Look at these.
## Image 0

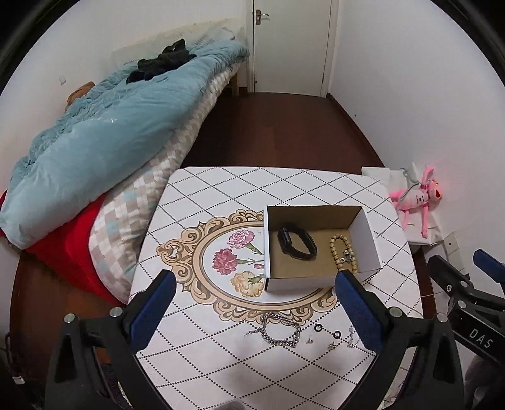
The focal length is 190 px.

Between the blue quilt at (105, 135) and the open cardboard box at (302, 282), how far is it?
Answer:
0.498 m.
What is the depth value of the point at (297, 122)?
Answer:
1.454 m.
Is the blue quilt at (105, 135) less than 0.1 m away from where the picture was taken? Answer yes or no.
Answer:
No.
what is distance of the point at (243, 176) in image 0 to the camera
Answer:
0.443 m.
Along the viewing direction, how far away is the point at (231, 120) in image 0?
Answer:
1.465 m.
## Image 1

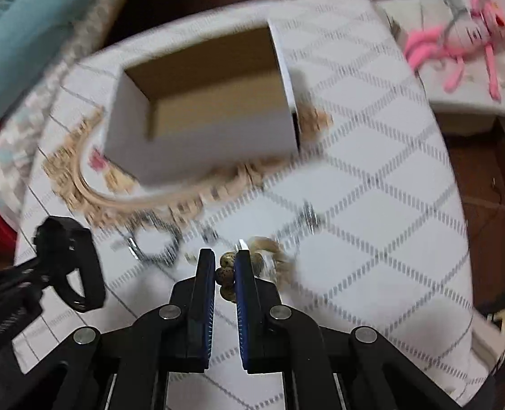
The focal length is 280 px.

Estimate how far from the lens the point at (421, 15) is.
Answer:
0.549 m.
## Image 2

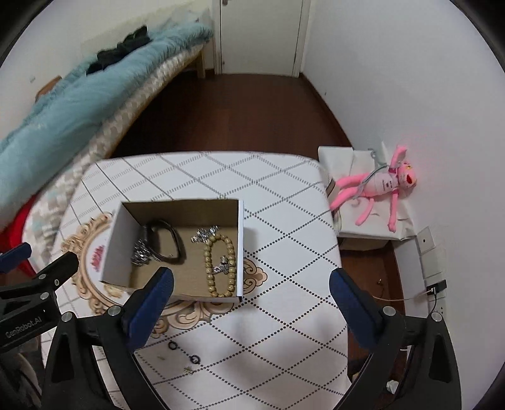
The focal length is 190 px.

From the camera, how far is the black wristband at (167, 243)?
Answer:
0.276 m.
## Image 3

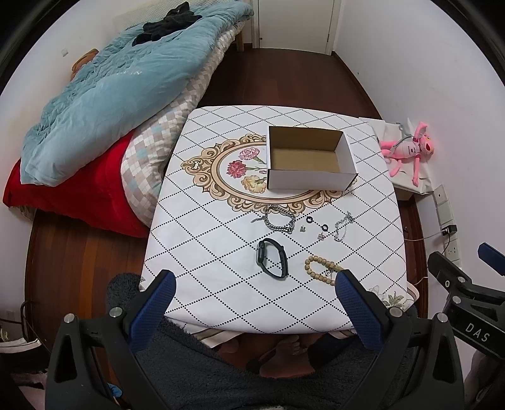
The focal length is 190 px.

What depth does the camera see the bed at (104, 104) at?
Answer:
0.320 m.
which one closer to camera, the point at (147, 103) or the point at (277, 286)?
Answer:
The point at (277, 286).
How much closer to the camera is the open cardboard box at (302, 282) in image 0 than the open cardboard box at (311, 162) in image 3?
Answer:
0.167 m.
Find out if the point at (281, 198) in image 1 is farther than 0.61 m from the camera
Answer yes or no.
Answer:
No.
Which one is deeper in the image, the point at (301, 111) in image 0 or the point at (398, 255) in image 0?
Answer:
The point at (301, 111) in image 0.
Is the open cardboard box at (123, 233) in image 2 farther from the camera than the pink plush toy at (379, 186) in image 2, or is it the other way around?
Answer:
The pink plush toy.
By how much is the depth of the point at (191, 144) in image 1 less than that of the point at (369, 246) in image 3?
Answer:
0.120 m.
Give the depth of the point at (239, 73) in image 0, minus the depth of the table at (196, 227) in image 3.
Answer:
1.340 m.
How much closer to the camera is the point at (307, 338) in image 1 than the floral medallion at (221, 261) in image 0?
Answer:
0.254 m.
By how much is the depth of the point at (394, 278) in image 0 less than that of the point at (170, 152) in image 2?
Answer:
0.719 m.
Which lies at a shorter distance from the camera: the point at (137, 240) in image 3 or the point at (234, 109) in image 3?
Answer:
The point at (234, 109) in image 3.
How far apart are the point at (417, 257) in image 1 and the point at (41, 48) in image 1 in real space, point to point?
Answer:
0.710 m.
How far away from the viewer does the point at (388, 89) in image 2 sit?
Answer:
0.558 m.
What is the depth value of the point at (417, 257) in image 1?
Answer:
0.205 m.
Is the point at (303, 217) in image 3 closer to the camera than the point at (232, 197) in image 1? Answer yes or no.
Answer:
No.
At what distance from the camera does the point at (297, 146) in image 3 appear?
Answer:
0.428 m.
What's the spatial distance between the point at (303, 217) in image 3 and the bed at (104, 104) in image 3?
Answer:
0.559 m.
